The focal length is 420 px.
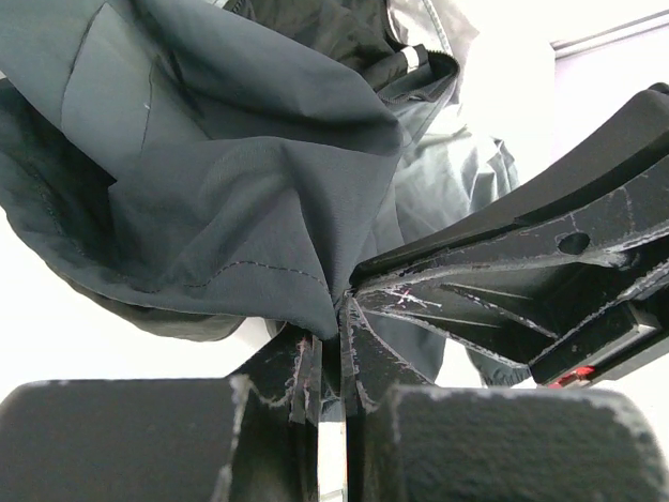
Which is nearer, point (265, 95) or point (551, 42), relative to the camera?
point (265, 95)

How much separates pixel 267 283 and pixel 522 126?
2.382ft

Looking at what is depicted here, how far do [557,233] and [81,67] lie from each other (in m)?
0.21

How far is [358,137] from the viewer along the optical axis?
0.18 m

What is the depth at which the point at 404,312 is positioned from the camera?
0.526 feet

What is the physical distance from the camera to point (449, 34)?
0.46 m

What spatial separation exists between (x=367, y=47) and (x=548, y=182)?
0.27 meters

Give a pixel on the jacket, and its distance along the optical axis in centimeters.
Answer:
(236, 187), 15.2 centimeters

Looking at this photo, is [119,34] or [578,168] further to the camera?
[119,34]

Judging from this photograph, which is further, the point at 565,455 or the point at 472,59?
the point at 472,59

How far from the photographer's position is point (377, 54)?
0.37m

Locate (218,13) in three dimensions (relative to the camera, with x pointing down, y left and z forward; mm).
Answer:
(-108, 53, 191)

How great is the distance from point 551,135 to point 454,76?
52.8 centimetres

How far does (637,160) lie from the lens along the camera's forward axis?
0.12 m

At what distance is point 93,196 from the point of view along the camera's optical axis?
0.21 metres

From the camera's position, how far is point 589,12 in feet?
2.44

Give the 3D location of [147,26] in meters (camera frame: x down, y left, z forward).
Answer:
(-0.112, 0.093, 0.207)

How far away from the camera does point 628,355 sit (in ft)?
0.45
